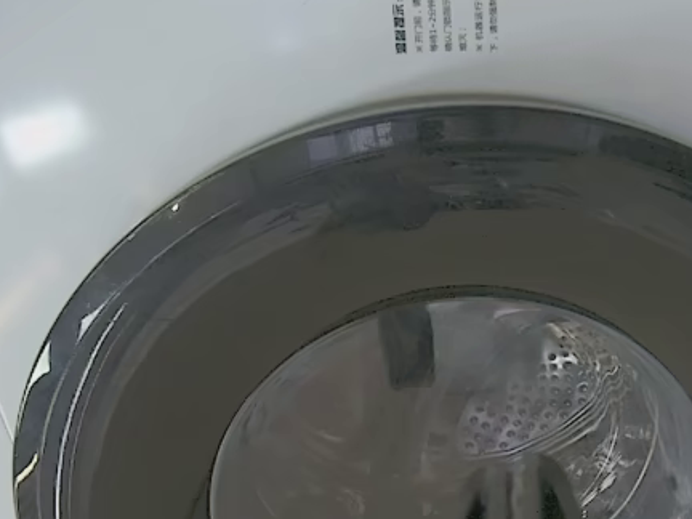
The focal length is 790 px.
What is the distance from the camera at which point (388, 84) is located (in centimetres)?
36.0

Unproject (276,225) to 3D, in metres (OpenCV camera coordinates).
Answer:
(-0.028, -0.014, 0.346)

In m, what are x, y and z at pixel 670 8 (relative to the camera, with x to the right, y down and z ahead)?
(0.138, -0.108, 0.329)

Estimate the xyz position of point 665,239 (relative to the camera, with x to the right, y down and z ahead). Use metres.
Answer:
(0.139, -0.010, 0.330)

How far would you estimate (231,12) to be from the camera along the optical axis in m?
0.363

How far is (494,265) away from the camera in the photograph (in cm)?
34.8

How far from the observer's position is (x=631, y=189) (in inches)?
12.67

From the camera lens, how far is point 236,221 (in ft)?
1.143

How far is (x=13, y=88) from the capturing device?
0.385m

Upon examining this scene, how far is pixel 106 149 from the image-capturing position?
391 mm

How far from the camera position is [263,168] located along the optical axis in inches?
13.38

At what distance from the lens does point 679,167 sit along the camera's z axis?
1.027 ft
